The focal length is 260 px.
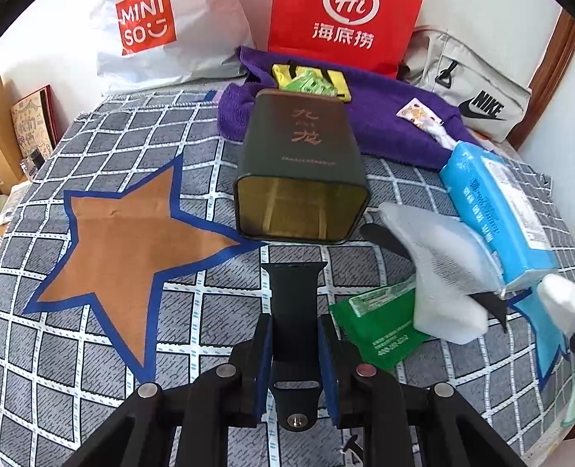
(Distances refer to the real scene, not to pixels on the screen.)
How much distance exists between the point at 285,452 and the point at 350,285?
11.6 centimetres

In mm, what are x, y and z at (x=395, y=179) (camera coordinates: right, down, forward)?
(109, -57, 244)

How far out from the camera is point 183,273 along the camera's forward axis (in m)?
0.159

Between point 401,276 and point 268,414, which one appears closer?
point 268,414

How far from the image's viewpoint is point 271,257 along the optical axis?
6.87 inches

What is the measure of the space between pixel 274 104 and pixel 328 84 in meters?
0.143

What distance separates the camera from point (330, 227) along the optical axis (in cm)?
17.2

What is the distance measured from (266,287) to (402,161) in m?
0.206

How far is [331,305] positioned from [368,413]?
10.2cm

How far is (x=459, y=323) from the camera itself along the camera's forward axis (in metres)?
0.130

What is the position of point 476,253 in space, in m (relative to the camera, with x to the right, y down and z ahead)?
(0.147, 0.012, 0.161)

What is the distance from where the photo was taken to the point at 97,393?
103mm

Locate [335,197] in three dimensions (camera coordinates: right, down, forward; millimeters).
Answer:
(28, -21, 148)

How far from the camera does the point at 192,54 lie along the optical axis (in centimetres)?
27.1

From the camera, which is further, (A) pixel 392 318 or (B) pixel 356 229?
(B) pixel 356 229

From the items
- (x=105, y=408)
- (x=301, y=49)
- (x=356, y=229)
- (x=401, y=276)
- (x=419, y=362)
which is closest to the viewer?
(x=105, y=408)

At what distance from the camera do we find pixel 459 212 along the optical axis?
0.765ft

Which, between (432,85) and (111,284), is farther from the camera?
(432,85)

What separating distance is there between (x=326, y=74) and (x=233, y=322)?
1.147 ft

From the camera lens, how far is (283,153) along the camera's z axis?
146mm

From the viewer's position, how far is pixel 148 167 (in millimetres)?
213

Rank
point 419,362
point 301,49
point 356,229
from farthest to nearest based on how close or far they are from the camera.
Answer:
1. point 301,49
2. point 356,229
3. point 419,362

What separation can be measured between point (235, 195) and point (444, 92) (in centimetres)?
45.4
